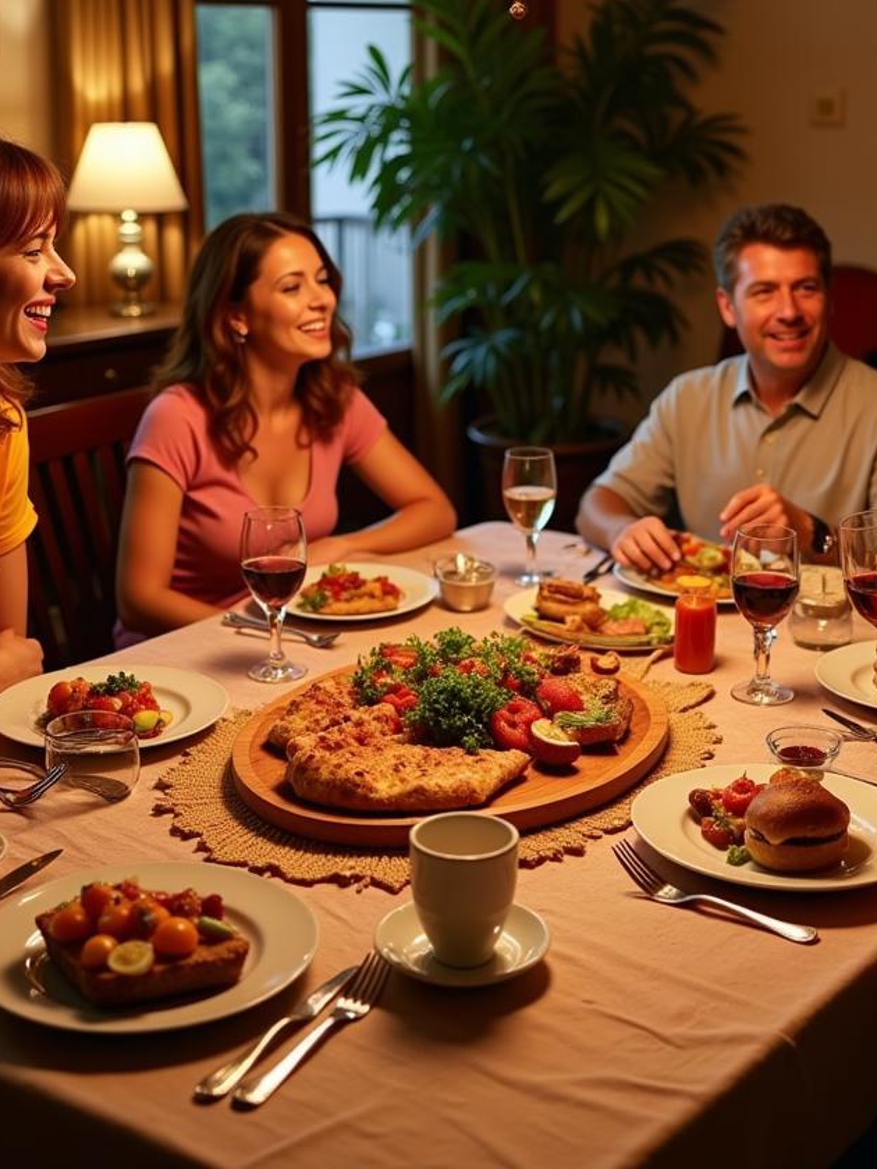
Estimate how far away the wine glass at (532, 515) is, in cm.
232.2
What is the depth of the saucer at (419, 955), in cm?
134.8
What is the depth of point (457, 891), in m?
1.306
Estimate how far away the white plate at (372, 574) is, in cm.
235.9
